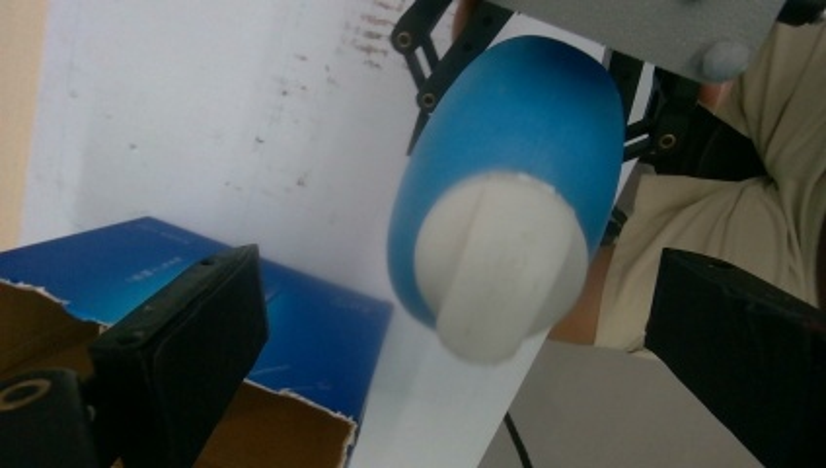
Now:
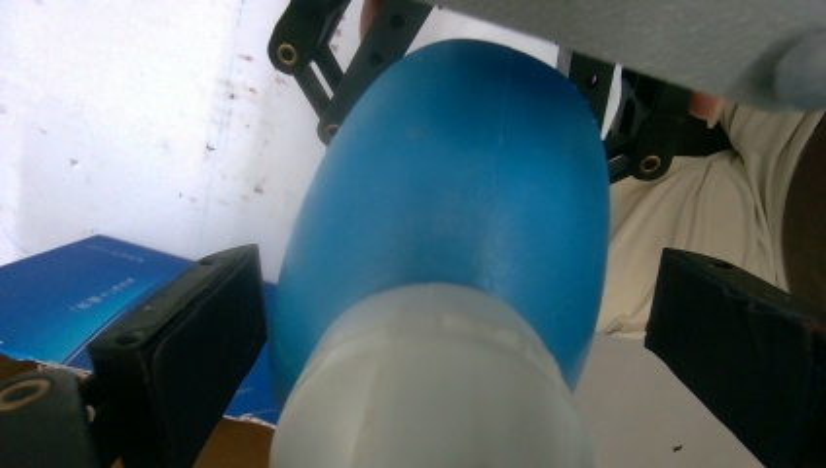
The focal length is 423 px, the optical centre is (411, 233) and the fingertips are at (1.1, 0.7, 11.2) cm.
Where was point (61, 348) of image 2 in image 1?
[117, 313]
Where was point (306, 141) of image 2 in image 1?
[350, 139]
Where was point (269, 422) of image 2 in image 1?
[307, 398]
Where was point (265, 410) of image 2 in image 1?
[302, 387]
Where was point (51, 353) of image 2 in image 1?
[110, 317]
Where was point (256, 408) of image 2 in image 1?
[293, 384]
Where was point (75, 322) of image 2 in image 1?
[128, 292]
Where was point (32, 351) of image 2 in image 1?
[94, 313]
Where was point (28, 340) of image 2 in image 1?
[89, 304]
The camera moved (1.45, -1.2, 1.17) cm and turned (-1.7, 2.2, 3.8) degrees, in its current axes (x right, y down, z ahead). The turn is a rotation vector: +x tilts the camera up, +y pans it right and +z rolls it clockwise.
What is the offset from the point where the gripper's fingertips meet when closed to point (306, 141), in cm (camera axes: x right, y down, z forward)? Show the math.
In image 1: (350, 139)
Lens distortion: small
Corrected for the turn = (350, 139) rotated by (1.7, -2.2, -3.8) degrees = (326, 130)
Shift in x = 326 - 306 = 20 px
Pixels from centre = 326 - 411 = -85 px
Depth = (focal length × move right - pixels from centre × move ahead) / shift = (423 × 1.45 - (-85) × 1.17) / 20 = (613.35 - (-99.45)) / 20 = 712.8 / 20 = 35.6 cm
Right of the camera = (x - centre x) × depth / focal length = (306 - 411) × 35.6 / 423 = -8.8 cm
Down from the camera = (y - centre y) × depth / focal length = (141 - 233) × 35.6 / 423 = -7.7 cm
Offset = (right, down, depth) - fingertips = (-8.8, -7.7, 35.6) - (1.1, 0.7, 11.2) = (-9.9, -8.4, 24.4) cm
Between the fingers? no
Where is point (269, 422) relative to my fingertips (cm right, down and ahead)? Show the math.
In image 1: (307, 398)
Lens distortion: small
Corrected for the turn = (307, 398) rotated by (1.7, -2.2, -3.8) degrees = (302, 392)
Shift in x = 302 - 269 = 33 px
Pixels from centre = 302 - 411 = -109 px
Depth = (focal length × move right - pixels from centre × move ahead) / shift = (423 × 1.45 - (-109) × 1.17) / 33 = (613.35 - (-127.53)) / 33 = 740.88 / 33 = 22.5 cm
Right of the camera = (x - centre x) × depth / focal length = (269 - 411) × 22.5 / 423 = -7.6 cm
Down from the camera = (y - centre y) × depth / focal length = (422 - 233) × 22.5 / 423 = 10.1 cm
Offset = (right, down, depth) - fingertips = (-7.6, 10.1, 22.5) - (1.1, 0.7, 11.2) = (-8.7, 9.4, 11.3) cm
Between the fingers? no
